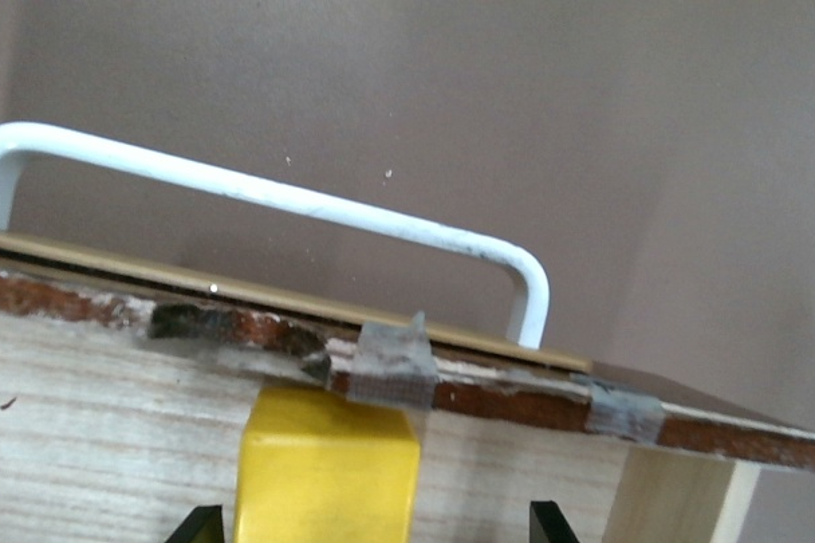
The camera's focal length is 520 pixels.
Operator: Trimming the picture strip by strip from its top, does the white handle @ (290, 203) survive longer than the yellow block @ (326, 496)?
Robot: no
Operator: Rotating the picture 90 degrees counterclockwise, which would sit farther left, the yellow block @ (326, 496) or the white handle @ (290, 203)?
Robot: the white handle
